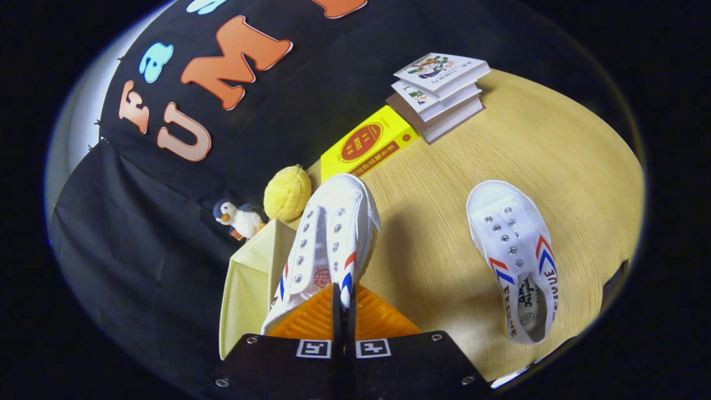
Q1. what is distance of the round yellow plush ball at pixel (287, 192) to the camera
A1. 20.6 in

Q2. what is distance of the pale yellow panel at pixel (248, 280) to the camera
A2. 13.7 in

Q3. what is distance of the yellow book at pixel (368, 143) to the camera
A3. 18.6 in

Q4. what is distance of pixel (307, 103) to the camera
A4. 25.1 in

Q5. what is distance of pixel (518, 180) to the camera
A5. 8.9 in

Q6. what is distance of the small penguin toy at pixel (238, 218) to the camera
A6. 26.2 in

